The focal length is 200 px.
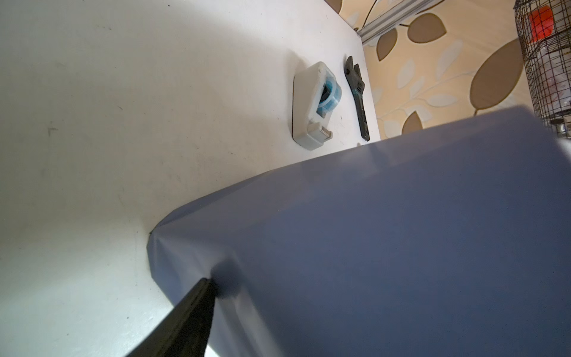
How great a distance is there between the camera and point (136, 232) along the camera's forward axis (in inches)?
5.93

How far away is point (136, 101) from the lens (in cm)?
16.3

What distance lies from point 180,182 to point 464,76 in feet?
2.336

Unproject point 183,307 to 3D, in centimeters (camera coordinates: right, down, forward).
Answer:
(-3.8, 4.5, 7.4)

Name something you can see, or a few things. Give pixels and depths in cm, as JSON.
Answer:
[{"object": "tape dispenser", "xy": [311, 108], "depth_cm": 29.1}]

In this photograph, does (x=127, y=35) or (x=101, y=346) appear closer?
(x=101, y=346)

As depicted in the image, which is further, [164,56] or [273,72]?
[273,72]

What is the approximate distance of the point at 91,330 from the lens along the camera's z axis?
0.127 metres

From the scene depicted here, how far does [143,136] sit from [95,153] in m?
0.033

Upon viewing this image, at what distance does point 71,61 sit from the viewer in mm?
138

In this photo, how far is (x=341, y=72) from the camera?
47.4cm

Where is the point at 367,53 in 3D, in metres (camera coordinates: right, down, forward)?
(0.281, -0.394, 0.677)

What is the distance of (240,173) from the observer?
0.740ft

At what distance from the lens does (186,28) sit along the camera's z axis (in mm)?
204

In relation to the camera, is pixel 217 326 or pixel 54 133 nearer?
pixel 217 326

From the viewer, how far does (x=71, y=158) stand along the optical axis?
13.2 centimetres

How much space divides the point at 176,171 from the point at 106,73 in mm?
84

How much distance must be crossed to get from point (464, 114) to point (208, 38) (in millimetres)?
648
